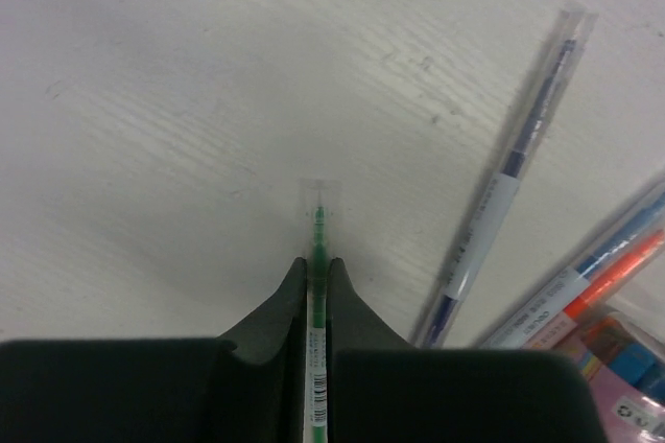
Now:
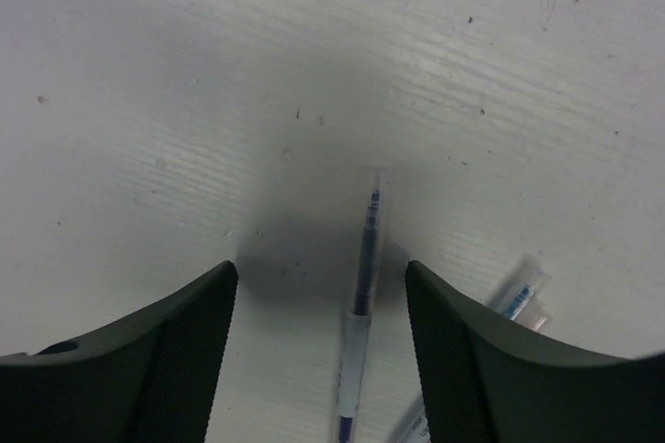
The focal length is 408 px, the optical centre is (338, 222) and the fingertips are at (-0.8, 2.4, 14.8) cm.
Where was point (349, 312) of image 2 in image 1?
[497, 173]
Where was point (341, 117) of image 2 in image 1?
out of view
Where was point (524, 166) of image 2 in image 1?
out of view
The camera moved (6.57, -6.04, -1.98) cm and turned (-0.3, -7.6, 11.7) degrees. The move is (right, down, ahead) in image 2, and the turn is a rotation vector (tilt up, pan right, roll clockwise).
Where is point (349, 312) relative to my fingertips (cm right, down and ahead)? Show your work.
Same point in image 1: (497, 173)
Lens distortion: small
Without the rotation = (497, 173) rotated by (0.3, 7.6, -11.7) degrees = (548, 129)
Parallax in x = 548 - 349 = 199 px
Pixels from centre = 548 - 338 = 210 px
Depth = (focal length · move right - pixels from centre · move ahead) / parallax = (408 · 6.57 - 210 · (-1.98)) / 199 = (2680.56 - (-415.8)) / 199 = 3096.36 / 199 = 15.6 cm
Right of the camera = (x - centre x) · depth / focal length = (349 - 338) · 15.6 / 408 = 0.4 cm
Down from the camera = (y - centre y) · depth / focal length = (312 - 222) · 15.6 / 408 = 3.4 cm
From the fingertips = (right, down, depth) - fingertips = (0.4, 3.4, 15.6) - (-0.8, 2.4, 14.8) = (1.2, 1.0, 0.8) cm
Would closing now pinch that exact spot? maybe
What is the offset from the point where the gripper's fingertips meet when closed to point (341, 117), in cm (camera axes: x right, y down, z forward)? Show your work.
Same point in image 1: out of view, so can't triangulate
Depth by eye ≈ 13.5 cm
Right of the camera = (x - centre x) · depth / focal length = (341 - 338) · 13.5 / 408 = 0.1 cm
Down from the camera = (y - centre y) · depth / focal length = (117 - 222) · 13.5 / 408 = -3.5 cm
From the fingertips = (right, down, depth) - fingertips = (0.1, -3.5, 13.5) - (-0.8, 2.4, 14.8) = (0.9, -5.9, -1.3) cm
Would closing now pinch that exact spot? no
